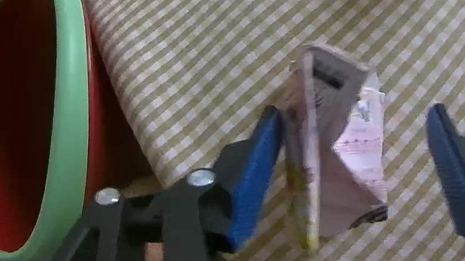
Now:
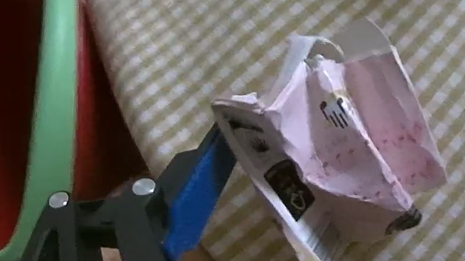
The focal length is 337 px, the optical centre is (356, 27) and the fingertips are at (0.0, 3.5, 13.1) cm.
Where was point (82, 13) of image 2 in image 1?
[89, 33]
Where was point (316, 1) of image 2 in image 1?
[299, 24]
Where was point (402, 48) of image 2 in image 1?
[374, 65]
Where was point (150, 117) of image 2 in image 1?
[156, 127]
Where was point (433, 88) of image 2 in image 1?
[400, 100]
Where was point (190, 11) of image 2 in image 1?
[188, 32]
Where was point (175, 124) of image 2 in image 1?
[178, 133]
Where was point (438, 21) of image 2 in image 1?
[406, 41]
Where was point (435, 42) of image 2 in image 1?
[403, 59]
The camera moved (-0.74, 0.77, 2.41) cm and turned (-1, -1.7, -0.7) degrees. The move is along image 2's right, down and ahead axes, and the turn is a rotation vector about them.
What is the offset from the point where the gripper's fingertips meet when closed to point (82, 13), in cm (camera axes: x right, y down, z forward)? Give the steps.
Same point in image 1: (89, 33)
Lens distortion: noticeable, but triangulation still works here
Without the rotation = (89, 33) rotated by (1, 1.7, 0.7) degrees = (105, 24)
Parallax in x = 105 − 82 = 23 px
Pixels from centre = 105 − 356 = -251 px
Depth = (focal length × move right − pixels from centre × move ahead) ÷ parallax = (337 × (-0.74) − (-251) × 2.41) ÷ 23 = (-249.38 − (-604.91)) ÷ 23 = 355.53 ÷ 23 = 15.5 cm
Right of the camera ≈ -16.8 cm
Down from the camera ≈ -0.9 cm
From the fingertips = (right, down, depth) − fingertips = (-16.8, -0.9, 15.5) − (0.0, 3.5, 13.1) = (-16.8, -4.4, 2.4) cm
Would closing now pinch that exact spot? no
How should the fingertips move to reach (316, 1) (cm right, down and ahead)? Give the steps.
Same point in image 1: (299, 24)
Lens distortion: small
Without the rotation = (299, 24) rotated by (1, 1.7, 0.7) degrees = (309, 18)
Parallax in y = 18 − 1 = 17 px
Pixels from centre = 18 − 27 = -9 px
Depth = (focal length × move down − pixels from centre × move ahead) ÷ parallax = (337 × 0.77 − (-9) × 2.41) ÷ 17 = (259.49 − (-21.69)) ÷ 17 = 281.18 ÷ 17 = 16.5 cm
Right of the camera = (x − centre x) × depth ÷ focal length = (316 − 356) × 16.5 ÷ 337 = -2.0 cm
Down from the camera = (y − centre y) × depth ÷ focal length = (1 − 27) × 16.5 ÷ 337 = -1.3 cm
From the fingertips = (right, down, depth) − fingertips = (-2.0, -1.3, 16.5) − (0.0, 3.5, 13.1) = (-2.0, -4.8, 3.4) cm
Would closing now pinch that exact spot? no
